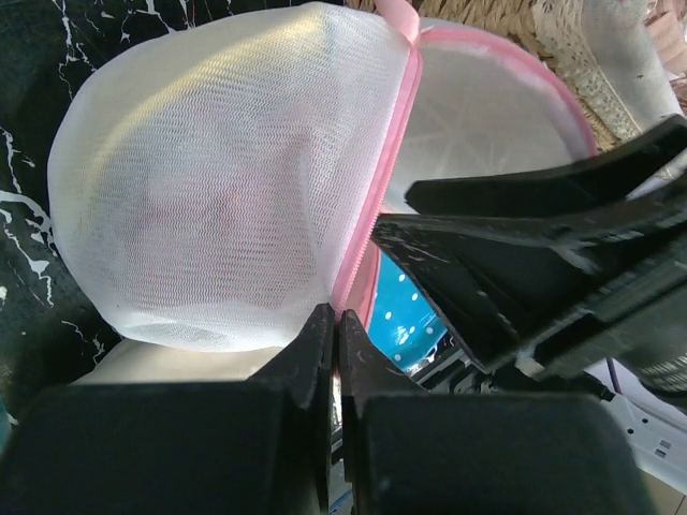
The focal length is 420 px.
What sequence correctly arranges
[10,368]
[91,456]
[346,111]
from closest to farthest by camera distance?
[91,456]
[346,111]
[10,368]

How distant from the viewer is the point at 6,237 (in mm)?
205

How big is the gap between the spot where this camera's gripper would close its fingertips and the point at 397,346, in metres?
0.28

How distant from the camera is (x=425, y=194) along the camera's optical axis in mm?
218

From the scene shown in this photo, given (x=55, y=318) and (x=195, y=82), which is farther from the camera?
(x=55, y=318)

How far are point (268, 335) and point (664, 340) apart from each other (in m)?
0.14

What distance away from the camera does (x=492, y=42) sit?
16.4cm

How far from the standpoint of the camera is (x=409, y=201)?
224 millimetres

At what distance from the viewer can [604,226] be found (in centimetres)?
13.0

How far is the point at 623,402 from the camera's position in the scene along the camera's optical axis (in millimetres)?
452

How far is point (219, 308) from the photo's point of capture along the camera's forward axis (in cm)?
15.9

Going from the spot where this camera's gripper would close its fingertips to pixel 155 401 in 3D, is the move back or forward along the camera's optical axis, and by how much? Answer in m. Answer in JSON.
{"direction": "back", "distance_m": 0.115}

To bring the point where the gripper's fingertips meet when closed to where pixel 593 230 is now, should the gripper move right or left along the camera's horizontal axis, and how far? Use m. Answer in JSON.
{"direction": "right", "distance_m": 0.081}

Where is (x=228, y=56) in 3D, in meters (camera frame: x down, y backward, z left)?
(-0.072, -0.145, 0.041)

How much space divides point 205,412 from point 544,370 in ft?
0.54

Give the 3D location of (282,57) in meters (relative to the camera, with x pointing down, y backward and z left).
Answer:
(-0.071, -0.145, 0.022)

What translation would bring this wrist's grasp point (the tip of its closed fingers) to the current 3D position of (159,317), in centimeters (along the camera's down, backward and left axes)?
(0.3, -1.7, 7.2)

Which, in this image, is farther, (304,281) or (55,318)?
(55,318)

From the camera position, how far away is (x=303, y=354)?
0.10 meters

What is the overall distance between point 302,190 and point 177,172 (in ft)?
0.15

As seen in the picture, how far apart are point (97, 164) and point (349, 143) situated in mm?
95

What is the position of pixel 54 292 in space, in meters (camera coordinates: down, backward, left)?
(0.017, -0.226, 0.159)

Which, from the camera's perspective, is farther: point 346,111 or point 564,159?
point 564,159

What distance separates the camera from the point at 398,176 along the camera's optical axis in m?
0.22

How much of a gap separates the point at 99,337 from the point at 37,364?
0.03m

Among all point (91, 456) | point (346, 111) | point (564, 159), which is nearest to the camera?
point (91, 456)

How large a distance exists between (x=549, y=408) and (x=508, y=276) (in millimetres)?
137
